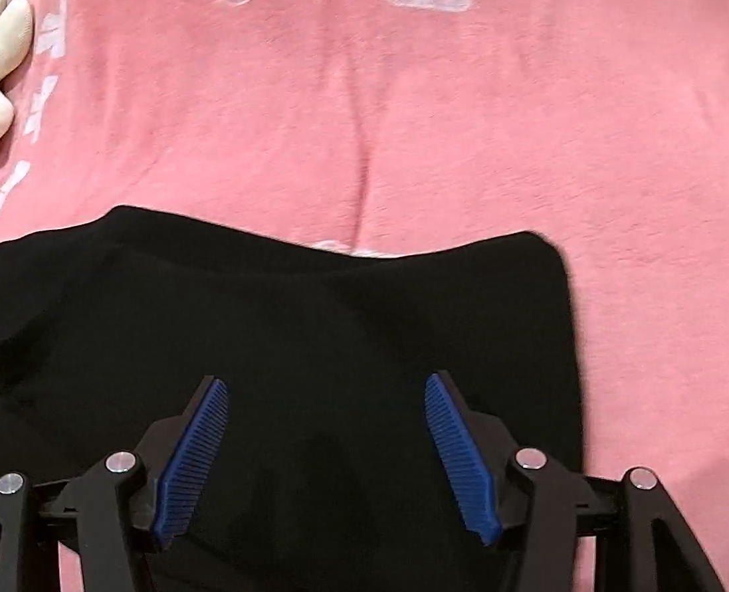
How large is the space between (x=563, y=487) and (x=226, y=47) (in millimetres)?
506

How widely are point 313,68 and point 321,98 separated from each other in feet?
0.15

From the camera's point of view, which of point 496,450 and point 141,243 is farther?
point 141,243

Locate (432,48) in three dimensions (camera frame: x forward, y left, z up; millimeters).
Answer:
(373, -78, 258)

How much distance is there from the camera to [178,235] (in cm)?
24.2

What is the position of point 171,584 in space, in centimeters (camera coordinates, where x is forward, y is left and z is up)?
(12.1, 7.3, -11.7)

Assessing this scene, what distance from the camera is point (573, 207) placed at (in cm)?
22.3

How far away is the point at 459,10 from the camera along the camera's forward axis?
36.1 cm

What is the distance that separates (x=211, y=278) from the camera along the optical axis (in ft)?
0.69

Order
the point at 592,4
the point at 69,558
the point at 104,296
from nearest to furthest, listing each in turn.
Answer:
the point at 69,558, the point at 104,296, the point at 592,4

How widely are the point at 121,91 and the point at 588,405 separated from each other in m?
0.57

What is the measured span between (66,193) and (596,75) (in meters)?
0.59

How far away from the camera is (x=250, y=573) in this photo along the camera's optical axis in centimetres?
12.3

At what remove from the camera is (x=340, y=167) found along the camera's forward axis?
1.123ft

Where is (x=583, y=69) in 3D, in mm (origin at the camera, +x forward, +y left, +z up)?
(312, -218, 212)

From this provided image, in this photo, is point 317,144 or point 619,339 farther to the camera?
point 317,144

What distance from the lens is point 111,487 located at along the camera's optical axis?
2.45 inches

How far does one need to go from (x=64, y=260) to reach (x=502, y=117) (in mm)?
362

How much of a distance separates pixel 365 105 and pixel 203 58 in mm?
213

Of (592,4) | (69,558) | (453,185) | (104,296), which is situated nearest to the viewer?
(69,558)

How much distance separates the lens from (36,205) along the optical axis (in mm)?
395

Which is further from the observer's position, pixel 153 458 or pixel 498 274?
pixel 498 274

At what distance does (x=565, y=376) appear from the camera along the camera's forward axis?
0.502ft
